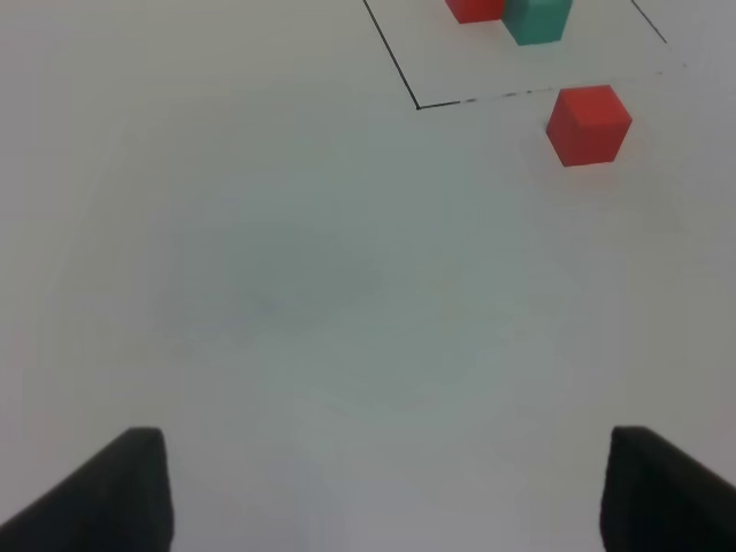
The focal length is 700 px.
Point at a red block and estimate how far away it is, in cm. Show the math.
Pixel: (589, 125)
Endpoints: (546, 129), (631, 121)
Size in pixels = √((631 - 546)² + (129 - 121)²) = 85 px
Real size ≈ 6.0 cm
Depth = focal length · real size / size in pixels = 700 · 6.0 / 85 = 49.4 cm
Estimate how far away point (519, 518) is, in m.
0.355
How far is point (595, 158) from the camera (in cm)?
50.5
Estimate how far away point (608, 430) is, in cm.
38.5
